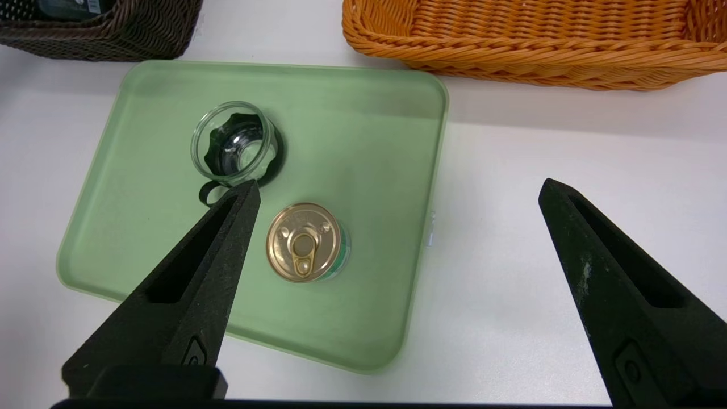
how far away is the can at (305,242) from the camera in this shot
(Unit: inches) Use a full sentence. From the lens, the can at (305,242) is about 11.9 in away.
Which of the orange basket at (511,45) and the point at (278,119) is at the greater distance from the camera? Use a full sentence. Given the orange basket at (511,45) and the point at (278,119), the farther one from the lens is the point at (278,119).
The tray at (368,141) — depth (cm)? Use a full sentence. In this image, the depth of the tray at (368,141) is roughly 34.9 cm.
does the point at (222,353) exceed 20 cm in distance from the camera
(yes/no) yes
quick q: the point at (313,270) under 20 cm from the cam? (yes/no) no
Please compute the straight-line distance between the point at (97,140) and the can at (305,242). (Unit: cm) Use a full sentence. The can at (305,242) lies at a distance from the point at (97,140) of about 32.0 cm.
